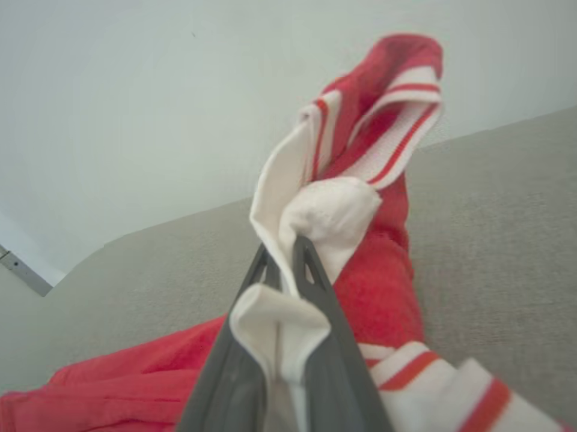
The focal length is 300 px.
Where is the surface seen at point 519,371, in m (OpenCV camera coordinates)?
(0.107, 0.071, 0.125)

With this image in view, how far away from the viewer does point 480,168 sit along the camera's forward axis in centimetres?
26.6

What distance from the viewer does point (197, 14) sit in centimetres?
52.0

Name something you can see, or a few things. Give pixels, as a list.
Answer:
- garment [327,210]

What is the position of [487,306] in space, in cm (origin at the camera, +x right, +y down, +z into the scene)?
(11.1, 5.0, 15.5)

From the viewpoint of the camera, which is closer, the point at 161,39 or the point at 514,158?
the point at 514,158

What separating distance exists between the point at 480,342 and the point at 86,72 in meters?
0.789

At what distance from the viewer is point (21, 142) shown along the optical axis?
0.758 m

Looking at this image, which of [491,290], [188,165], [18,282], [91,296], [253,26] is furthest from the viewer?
[18,282]

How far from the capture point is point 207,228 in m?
0.426

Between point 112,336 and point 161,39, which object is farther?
point 161,39

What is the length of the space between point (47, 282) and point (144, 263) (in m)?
0.937

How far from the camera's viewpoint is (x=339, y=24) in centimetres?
47.2

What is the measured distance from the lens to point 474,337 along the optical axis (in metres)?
0.145

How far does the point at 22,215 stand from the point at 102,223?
296 millimetres

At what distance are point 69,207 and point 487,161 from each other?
971 mm

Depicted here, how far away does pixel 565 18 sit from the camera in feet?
1.266

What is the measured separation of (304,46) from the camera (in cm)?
50.0
